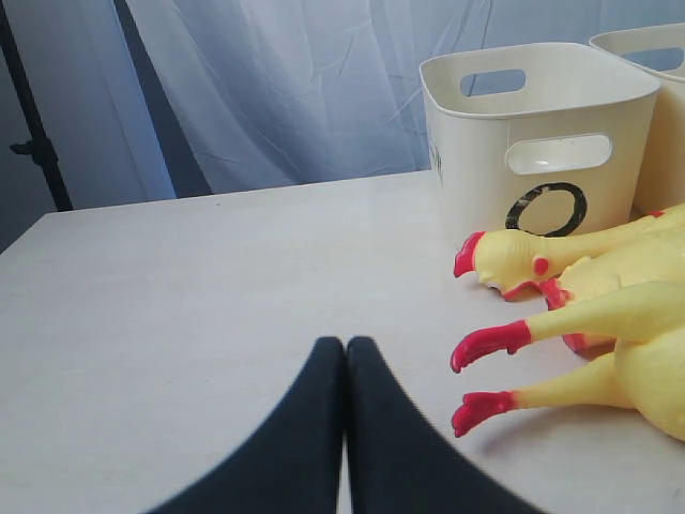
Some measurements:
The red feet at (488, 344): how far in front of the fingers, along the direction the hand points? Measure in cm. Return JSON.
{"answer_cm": 14.7}
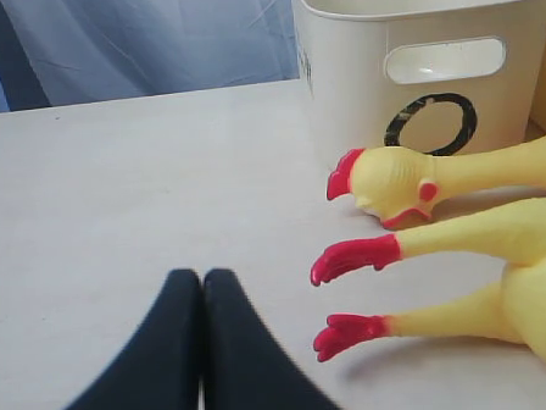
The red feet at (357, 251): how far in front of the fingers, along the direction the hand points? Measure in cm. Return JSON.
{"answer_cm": 16.3}
